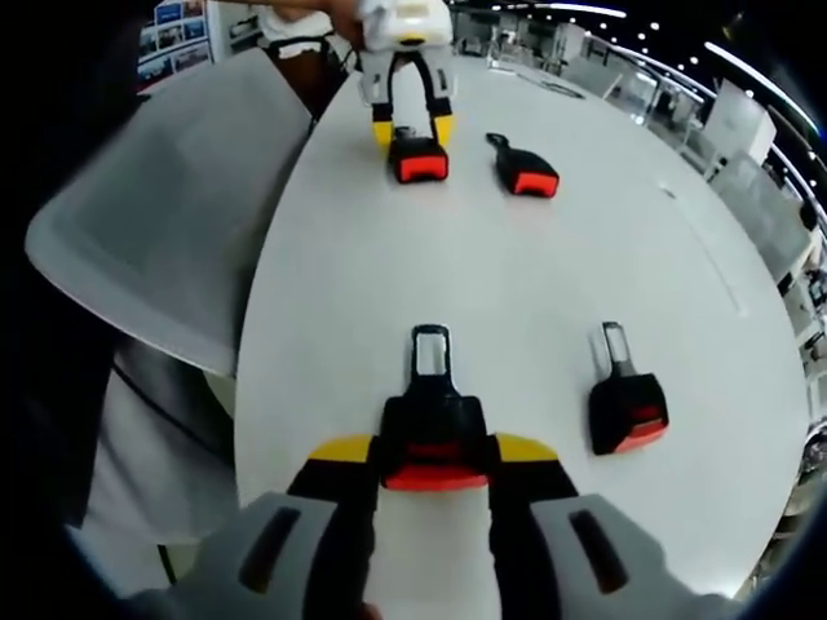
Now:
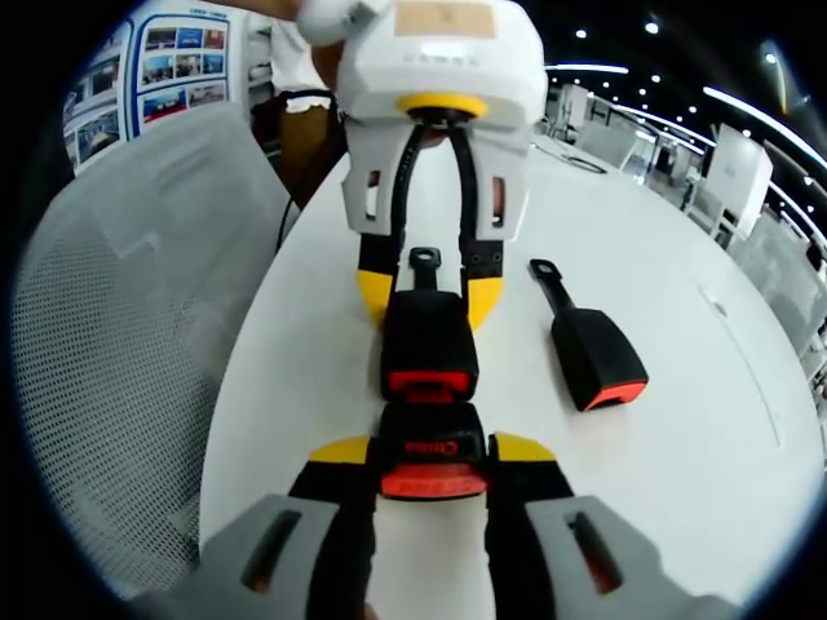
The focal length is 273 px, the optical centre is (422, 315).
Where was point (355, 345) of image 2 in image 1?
[370, 169]
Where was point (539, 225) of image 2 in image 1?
[500, 119]
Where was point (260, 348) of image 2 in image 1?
[307, 179]
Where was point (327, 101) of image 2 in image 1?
[317, 45]
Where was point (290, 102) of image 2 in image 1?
[282, 50]
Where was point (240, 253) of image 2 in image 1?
[281, 141]
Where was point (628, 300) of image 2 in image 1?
[566, 161]
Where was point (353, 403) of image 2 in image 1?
[371, 189]
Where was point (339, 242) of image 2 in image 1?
[352, 130]
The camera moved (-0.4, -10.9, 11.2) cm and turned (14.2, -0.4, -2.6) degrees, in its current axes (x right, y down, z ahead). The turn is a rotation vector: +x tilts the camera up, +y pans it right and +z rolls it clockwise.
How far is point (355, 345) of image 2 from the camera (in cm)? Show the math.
Match in image 1: (370, 169)
Lens distortion: too large to triangulate
Depth ~ 17.3 cm
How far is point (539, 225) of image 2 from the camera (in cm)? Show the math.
Match in image 1: (500, 119)
Lens distortion: too large to triangulate
Depth ~ 31.5 cm
